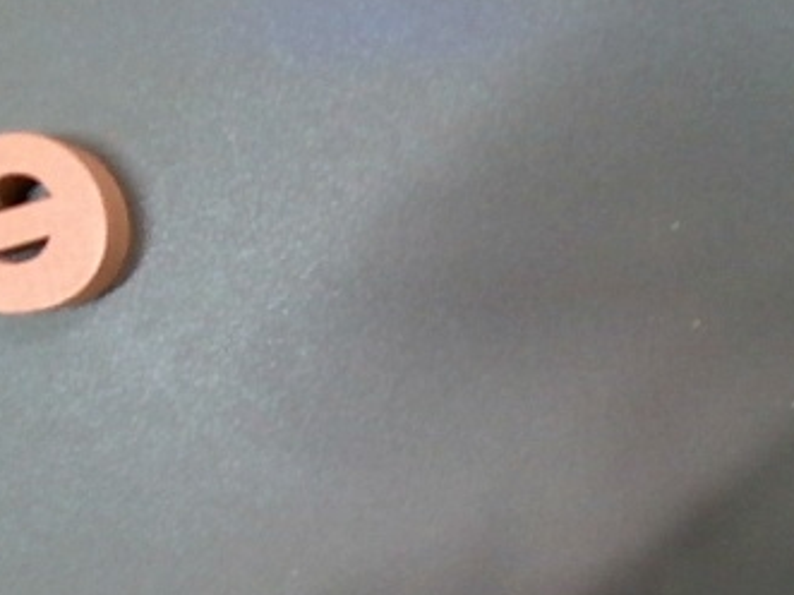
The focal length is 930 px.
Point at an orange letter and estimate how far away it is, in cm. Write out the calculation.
Location: (37, 221)
Opposite edges: (35, 133), (35, 310)
Size in the image = 310 − 133 = 177 px
Physical size ≈ 2.6 cm
Distance from the camera = focal length × physical size / size in the image = 930 × 2.6 / 177 = 13.7 cm
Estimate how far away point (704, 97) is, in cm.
13.6
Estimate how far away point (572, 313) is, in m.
0.142
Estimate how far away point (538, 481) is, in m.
0.147
